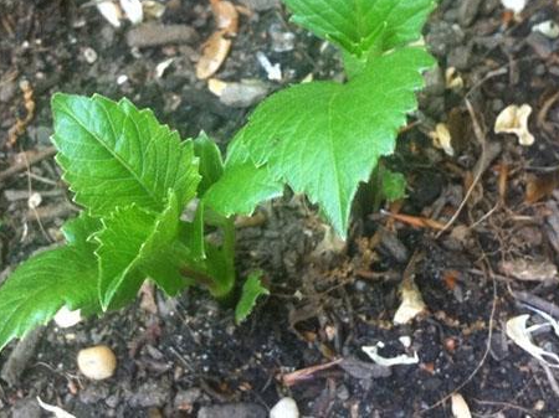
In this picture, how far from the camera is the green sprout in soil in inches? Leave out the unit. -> 12.2
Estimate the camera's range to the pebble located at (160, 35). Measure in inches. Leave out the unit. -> 15.8
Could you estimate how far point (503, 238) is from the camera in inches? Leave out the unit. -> 14.6
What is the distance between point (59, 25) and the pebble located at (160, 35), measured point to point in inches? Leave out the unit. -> 1.2
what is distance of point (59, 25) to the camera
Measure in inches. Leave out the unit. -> 15.8
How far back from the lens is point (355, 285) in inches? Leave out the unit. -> 14.4
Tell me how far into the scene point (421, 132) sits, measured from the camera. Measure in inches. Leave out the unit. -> 15.1
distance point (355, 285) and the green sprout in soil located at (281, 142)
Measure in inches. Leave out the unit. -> 2.8
